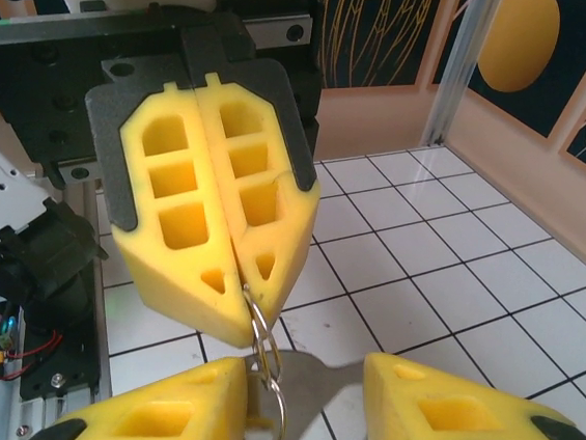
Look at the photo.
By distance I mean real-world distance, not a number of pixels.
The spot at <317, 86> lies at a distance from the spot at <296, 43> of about 18mm.
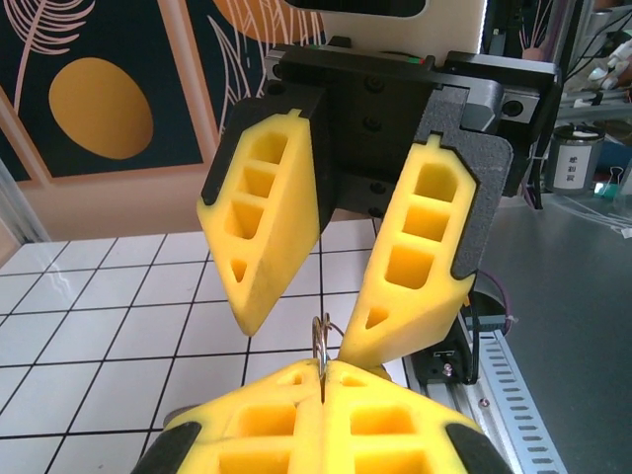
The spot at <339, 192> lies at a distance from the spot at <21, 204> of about 874mm.
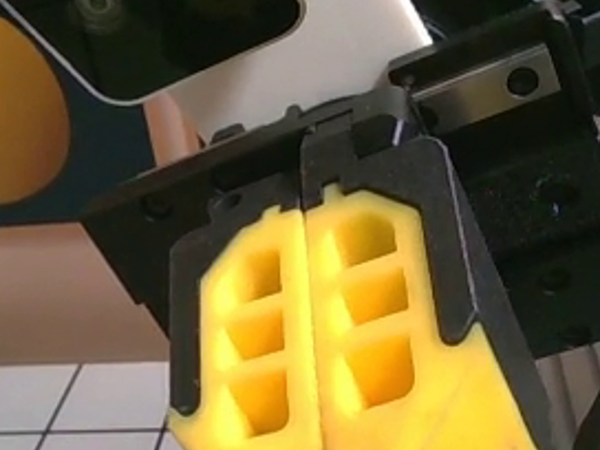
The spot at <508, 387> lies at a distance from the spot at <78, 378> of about 703mm.
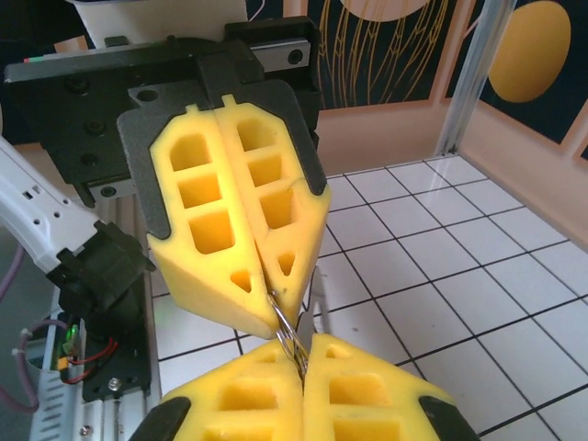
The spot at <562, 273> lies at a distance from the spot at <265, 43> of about 645mm.
